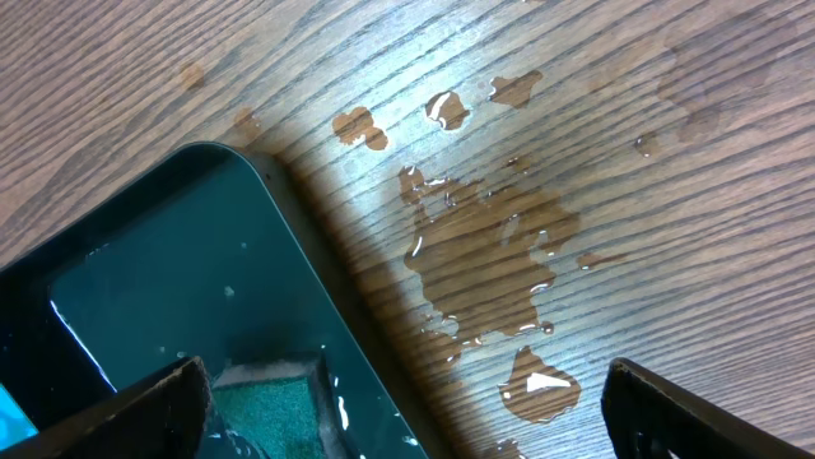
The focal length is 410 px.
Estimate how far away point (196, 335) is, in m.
0.229
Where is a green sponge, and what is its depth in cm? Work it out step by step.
Position in the image: (266, 408)
Endpoints: (227, 421), (337, 405)
Apparent span = √((337 - 227)² + (421 - 405)²) = 111 px
True span ≈ 5.5 cm
Distance = focal length × true span / apparent span = 410 × 5.5 / 111 = 20.3 cm
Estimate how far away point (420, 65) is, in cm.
18.1
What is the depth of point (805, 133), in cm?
16.6
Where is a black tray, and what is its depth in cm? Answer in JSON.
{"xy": [167, 281], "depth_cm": 22.3}
